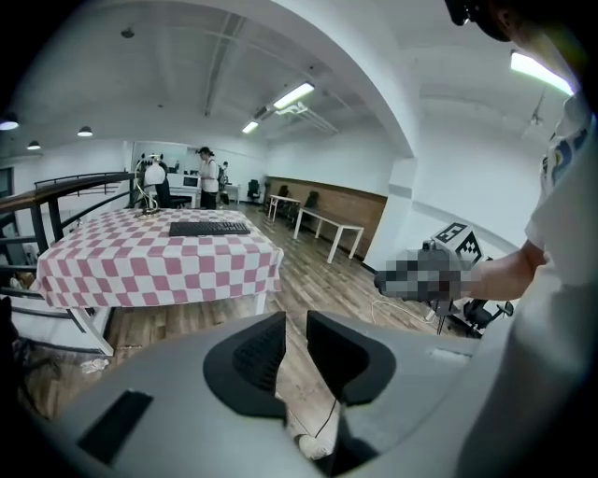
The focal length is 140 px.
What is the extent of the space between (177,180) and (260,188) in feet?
15.032

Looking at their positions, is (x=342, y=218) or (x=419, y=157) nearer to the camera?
(x=419, y=157)

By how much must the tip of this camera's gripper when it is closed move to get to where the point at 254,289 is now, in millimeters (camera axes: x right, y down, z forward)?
(-276, 242, 665)

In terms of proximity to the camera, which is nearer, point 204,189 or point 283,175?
point 204,189

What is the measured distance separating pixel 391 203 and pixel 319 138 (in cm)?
291.4

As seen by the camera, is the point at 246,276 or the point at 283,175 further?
the point at 283,175

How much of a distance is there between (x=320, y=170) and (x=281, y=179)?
1.974 metres

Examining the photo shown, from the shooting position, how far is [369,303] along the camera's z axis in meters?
1.676

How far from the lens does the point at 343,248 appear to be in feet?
10.887

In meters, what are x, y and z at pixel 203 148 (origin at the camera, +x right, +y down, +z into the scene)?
(-1.890, -1.755, 2.156)

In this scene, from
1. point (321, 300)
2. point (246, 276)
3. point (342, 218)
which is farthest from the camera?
point (342, 218)

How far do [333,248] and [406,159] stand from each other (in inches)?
80.79

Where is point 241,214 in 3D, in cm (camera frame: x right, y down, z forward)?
(-55.3, -23.3, 125.7)

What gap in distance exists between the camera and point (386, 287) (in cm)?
21.7

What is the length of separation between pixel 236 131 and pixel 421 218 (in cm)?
717.5

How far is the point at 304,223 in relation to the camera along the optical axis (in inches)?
174.51

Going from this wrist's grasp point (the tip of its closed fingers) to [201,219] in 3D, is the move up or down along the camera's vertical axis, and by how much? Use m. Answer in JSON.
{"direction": "up", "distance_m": 0.189}

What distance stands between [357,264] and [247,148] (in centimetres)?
642.3

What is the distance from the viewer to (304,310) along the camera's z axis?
1376 millimetres

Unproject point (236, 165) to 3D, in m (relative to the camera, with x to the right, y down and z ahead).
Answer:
(-2.847, -3.283, 5.601)

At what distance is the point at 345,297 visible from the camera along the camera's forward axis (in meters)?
1.722

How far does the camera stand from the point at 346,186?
3170 millimetres

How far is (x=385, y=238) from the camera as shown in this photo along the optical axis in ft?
7.883

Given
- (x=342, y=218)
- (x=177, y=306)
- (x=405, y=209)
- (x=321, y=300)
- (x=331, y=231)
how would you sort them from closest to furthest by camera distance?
(x=177, y=306) → (x=321, y=300) → (x=405, y=209) → (x=342, y=218) → (x=331, y=231)

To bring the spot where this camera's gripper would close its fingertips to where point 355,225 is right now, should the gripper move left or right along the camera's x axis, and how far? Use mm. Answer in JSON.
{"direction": "right", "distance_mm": 1064}

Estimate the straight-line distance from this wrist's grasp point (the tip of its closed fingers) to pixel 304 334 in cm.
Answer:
126.0

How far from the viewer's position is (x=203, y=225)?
70.6 centimetres
